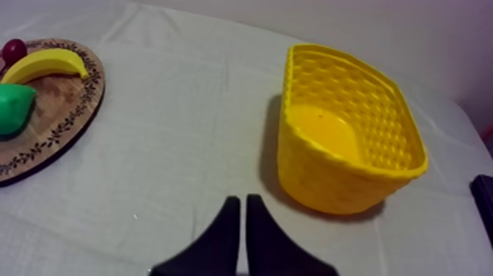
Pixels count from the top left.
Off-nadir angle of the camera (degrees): 45
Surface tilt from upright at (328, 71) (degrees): 4
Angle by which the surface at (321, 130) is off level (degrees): 0
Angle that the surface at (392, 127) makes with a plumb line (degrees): 10
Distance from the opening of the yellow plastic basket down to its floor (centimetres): 10.0
